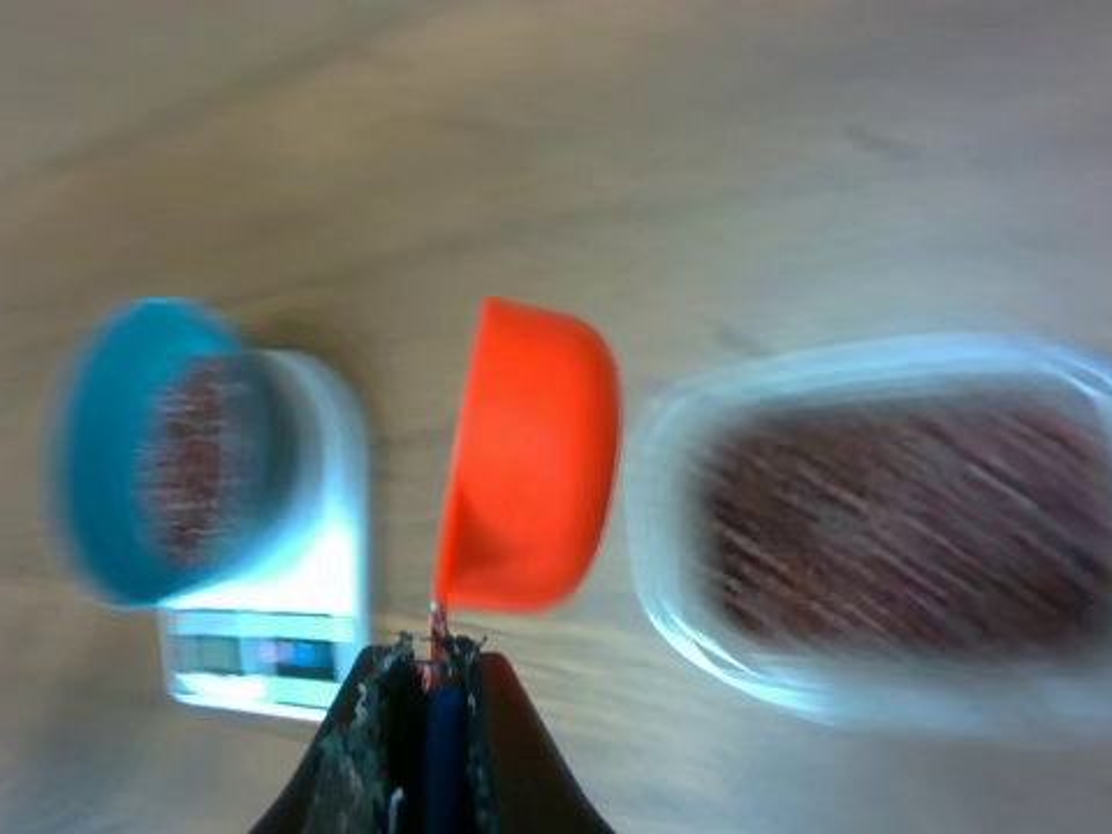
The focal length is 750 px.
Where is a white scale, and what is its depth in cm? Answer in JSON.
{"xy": [265, 633], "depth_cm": 45.1}
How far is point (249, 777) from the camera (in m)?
0.47
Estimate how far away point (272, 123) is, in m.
0.53
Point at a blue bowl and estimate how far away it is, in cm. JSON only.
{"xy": [163, 334], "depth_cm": 44.0}
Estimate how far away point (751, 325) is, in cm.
34.3
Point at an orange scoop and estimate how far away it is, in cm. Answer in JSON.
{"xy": [543, 404], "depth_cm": 12.7}
